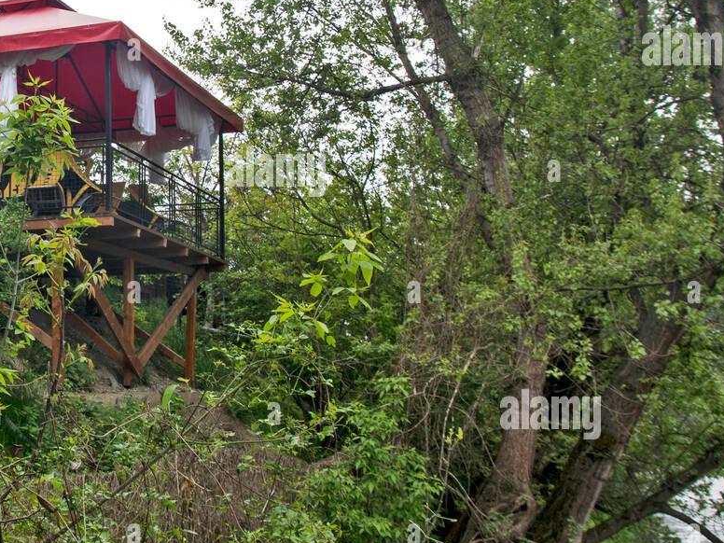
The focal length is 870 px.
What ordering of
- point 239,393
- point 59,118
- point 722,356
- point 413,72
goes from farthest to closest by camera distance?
point 413,72
point 722,356
point 239,393
point 59,118

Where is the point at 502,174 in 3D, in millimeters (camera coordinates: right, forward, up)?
(1739, 10971, 1225)

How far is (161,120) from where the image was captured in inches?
539

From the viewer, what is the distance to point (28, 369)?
896 centimetres

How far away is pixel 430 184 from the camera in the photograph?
40.7 feet

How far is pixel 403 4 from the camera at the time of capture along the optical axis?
12632 millimetres

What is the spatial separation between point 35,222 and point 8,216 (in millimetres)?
956

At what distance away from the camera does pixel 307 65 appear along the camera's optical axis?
40.9 ft

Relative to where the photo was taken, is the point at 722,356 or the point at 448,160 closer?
the point at 722,356

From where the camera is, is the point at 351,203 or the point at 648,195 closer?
the point at 648,195

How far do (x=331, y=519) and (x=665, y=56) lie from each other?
21.3 ft

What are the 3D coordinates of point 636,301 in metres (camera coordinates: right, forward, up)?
(3.07, 10.16, -0.33)

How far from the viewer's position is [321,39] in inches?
500

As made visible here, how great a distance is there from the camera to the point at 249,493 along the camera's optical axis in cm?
643

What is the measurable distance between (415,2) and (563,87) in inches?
101

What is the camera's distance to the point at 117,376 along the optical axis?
477 inches

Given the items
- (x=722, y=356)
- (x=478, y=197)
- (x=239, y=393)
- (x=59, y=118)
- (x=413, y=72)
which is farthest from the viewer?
(x=413, y=72)

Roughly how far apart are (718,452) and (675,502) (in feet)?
3.73

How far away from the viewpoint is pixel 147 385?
12.3m

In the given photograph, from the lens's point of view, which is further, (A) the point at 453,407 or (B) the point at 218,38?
(B) the point at 218,38

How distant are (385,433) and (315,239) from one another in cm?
594

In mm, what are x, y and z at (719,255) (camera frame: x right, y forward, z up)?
(3270, 8338, 164)

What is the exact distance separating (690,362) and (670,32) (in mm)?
3813
